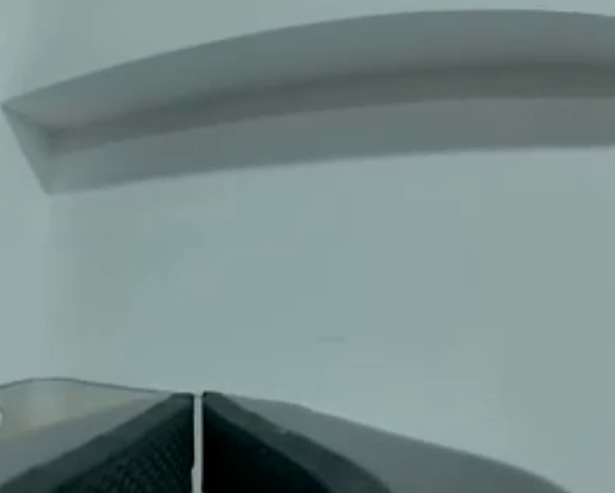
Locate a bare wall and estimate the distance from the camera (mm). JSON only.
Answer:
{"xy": [433, 288], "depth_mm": 555}

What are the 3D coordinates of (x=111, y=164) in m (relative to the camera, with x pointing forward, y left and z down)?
(0.598, 0.373, -0.161)

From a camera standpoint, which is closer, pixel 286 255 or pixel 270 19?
pixel 270 19

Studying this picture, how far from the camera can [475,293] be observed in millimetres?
551

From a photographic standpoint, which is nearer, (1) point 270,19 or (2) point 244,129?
(1) point 270,19

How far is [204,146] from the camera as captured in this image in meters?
0.594

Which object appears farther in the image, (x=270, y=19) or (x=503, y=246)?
(x=503, y=246)

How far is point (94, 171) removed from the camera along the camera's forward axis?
0.598 metres

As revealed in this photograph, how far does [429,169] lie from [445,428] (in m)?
0.399

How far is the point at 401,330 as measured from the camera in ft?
1.804

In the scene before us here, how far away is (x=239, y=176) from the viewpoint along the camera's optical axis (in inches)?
23.06

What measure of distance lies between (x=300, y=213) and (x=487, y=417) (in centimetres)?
43.4

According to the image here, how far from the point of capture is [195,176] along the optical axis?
58.8cm

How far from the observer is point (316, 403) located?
541 mm

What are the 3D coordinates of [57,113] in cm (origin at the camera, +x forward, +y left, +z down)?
(54.6, 47.7, -26.8)

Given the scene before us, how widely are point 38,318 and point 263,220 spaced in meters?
0.493

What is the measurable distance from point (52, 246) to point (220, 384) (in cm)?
43.5

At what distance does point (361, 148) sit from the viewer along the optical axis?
583 mm
